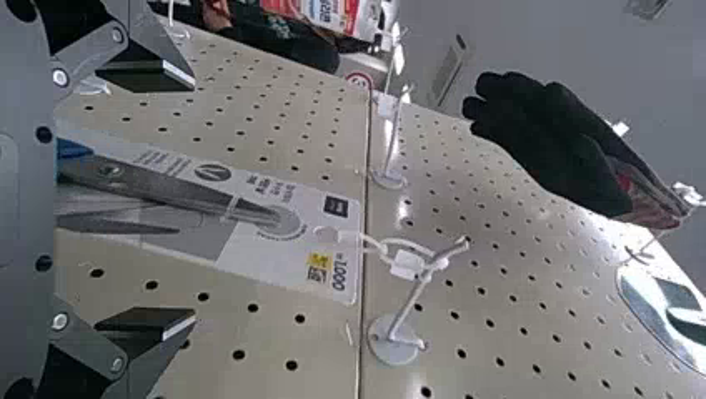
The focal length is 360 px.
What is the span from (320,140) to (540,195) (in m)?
0.281

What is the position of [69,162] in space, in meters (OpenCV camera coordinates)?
(-0.117, -0.014, 0.145)

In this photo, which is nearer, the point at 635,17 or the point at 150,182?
the point at 150,182

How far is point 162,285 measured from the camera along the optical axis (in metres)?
0.207

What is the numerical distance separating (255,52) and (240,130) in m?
0.195

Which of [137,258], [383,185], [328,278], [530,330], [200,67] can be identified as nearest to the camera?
[328,278]

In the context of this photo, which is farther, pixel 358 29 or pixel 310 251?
pixel 358 29

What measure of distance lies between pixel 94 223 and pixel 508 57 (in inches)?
144.99

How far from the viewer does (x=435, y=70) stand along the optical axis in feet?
11.898

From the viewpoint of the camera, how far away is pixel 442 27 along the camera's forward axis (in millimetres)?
3334

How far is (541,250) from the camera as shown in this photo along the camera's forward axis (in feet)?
1.177

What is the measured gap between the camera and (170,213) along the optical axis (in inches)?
5.54

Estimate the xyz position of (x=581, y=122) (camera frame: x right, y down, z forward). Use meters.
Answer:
(0.169, -0.058, 0.273)

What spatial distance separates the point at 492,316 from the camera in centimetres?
27.2

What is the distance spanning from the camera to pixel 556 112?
272 mm

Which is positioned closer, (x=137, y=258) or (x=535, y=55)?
(x=137, y=258)

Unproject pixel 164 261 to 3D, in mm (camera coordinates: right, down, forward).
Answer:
(-118, 39, 218)

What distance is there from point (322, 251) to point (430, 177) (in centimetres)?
26.9

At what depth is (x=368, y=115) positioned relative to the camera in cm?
46.1

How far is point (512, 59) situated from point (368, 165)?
342.1 centimetres

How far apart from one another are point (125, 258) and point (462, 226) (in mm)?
272

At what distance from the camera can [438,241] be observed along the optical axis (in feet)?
1.043

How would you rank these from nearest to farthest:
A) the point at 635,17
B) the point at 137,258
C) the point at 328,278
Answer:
the point at 328,278 < the point at 137,258 < the point at 635,17
